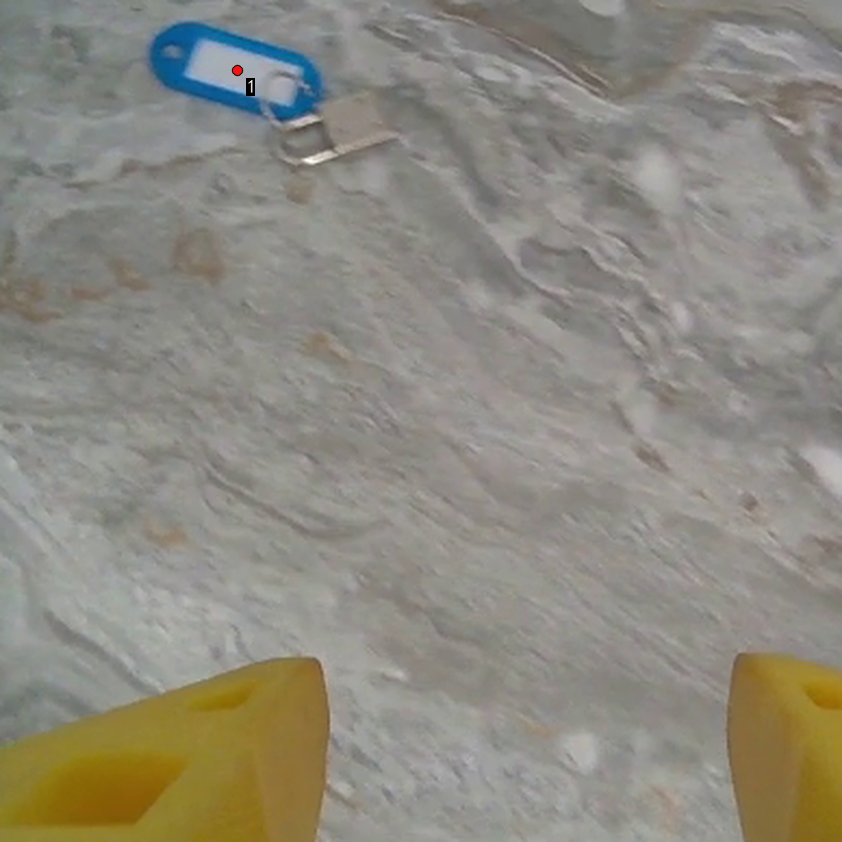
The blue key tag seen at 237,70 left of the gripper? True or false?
true
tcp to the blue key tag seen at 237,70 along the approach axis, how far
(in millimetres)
192 mm
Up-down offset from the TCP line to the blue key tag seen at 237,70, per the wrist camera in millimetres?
up 48 mm
